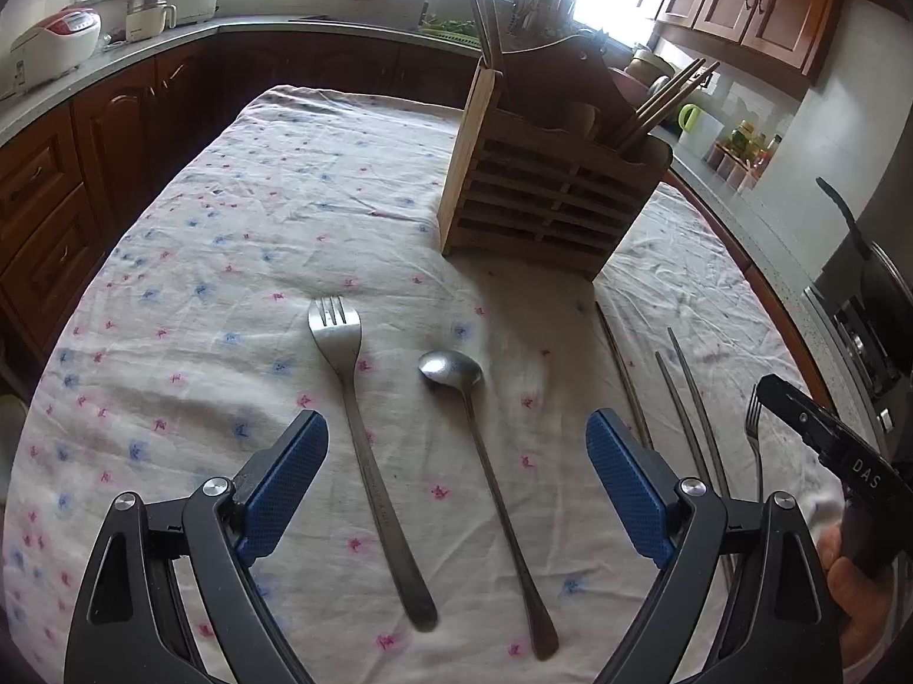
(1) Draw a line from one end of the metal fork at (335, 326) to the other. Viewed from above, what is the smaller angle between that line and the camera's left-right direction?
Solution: Approximately 70 degrees.
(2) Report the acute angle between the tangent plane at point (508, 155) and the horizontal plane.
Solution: Approximately 89 degrees.
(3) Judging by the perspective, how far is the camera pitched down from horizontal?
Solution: Approximately 50 degrees.
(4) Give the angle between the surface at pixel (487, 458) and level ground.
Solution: Approximately 0 degrees.
